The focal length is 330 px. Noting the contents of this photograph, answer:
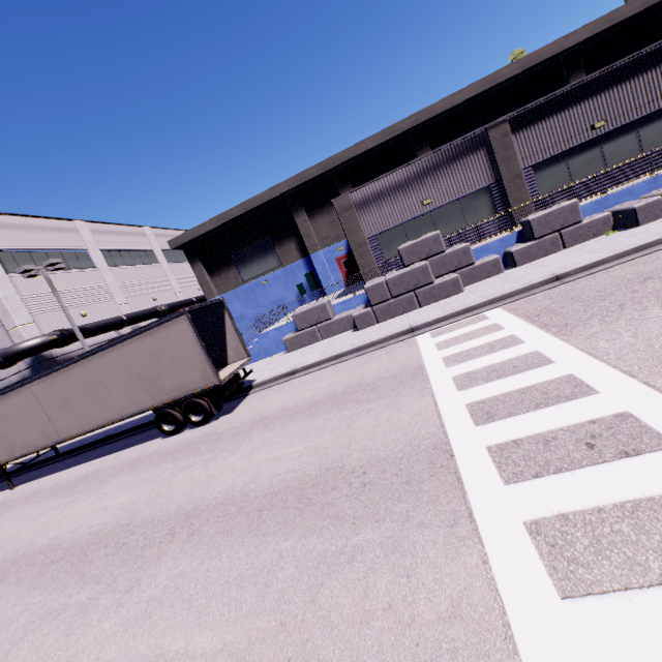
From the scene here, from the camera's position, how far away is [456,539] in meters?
3.68

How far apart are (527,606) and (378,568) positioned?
150 centimetres

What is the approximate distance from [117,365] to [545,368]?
13013mm

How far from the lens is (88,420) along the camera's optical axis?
41.7ft

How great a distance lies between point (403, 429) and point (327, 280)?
21374 mm

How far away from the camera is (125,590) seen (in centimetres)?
512

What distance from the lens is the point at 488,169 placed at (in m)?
16.3

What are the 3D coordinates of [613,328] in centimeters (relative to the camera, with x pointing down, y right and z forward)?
(-5, 572, 670)

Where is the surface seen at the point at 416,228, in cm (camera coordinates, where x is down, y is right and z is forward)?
(-546, 453, 1756)

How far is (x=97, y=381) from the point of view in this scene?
40.0ft

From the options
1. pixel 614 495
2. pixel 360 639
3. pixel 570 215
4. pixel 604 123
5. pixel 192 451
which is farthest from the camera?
pixel 604 123

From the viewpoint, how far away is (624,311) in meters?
7.19

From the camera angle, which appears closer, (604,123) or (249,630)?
(249,630)

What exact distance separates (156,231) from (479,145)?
110 ft

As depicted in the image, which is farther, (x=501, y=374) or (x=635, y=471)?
(x=501, y=374)

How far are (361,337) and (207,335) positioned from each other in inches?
256

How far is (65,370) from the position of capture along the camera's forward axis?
40.4ft

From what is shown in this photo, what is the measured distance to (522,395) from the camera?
5.76 m

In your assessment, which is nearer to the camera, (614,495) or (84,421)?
(614,495)

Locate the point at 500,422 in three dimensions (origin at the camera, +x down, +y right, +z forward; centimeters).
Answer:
(147, 271, 531)

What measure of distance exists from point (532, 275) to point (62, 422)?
18795 mm

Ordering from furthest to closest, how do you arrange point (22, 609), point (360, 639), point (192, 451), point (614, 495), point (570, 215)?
1. point (570, 215)
2. point (192, 451)
3. point (22, 609)
4. point (614, 495)
5. point (360, 639)

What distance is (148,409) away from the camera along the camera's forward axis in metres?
12.1
